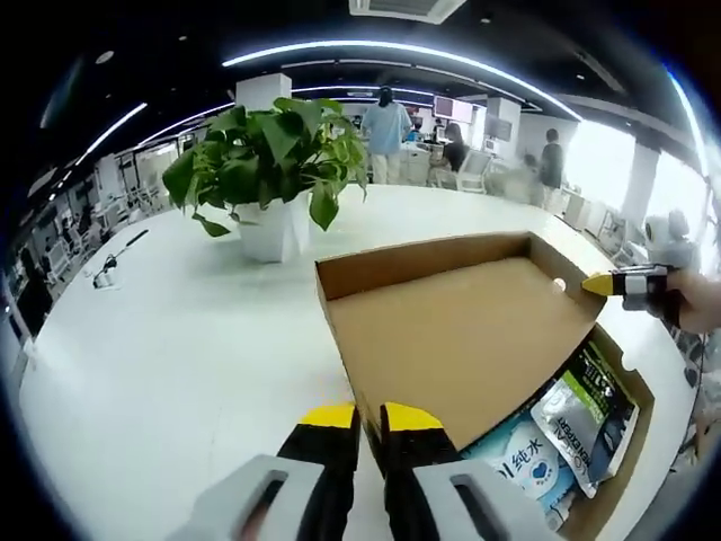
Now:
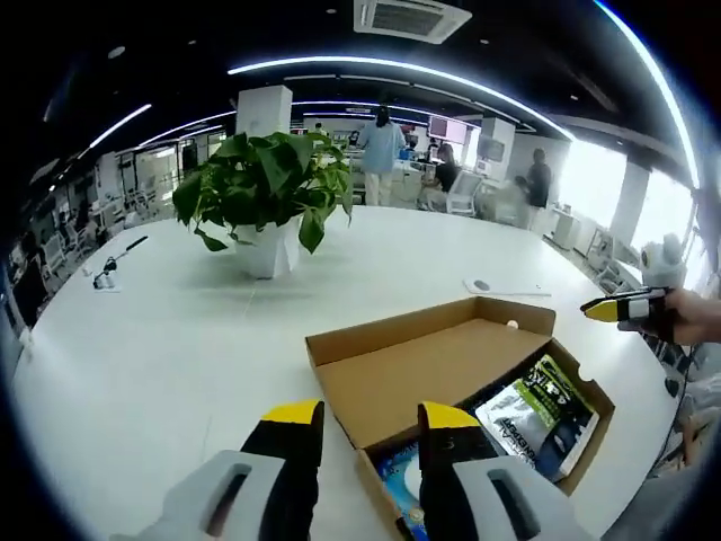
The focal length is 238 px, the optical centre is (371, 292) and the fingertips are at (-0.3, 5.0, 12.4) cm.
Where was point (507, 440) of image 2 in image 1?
[562, 442]
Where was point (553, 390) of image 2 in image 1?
[600, 381]
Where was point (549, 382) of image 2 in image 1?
[595, 373]
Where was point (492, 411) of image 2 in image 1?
[547, 410]
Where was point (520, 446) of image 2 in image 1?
[574, 448]
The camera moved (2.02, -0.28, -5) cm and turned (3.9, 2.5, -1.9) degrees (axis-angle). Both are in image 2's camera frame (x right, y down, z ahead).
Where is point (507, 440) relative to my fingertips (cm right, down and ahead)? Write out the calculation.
In image 1: (562, 442)
Lens distortion: too large to triangulate
Estimated depth: about 16.7 cm
Right of the camera: about 13.0 cm
Down from the camera: about 14.1 cm
Offset = (right, down, depth) - fingertips = (13.0, 14.1, 16.7) - (-0.3, 5.0, 12.4) = (13.3, 9.1, 4.3) cm
Between the fingers? no
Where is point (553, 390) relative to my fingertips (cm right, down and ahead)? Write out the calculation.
In image 1: (600, 381)
Lens distortion: too large to triangulate
Estimated depth: about 20.7 cm
Right of the camera: about 22.2 cm
Down from the camera: about 11.9 cm
Offset = (right, down, depth) - fingertips = (22.2, 11.9, 20.7) - (-0.3, 5.0, 12.4) = (22.5, 6.9, 8.3) cm
Between the fingers? no
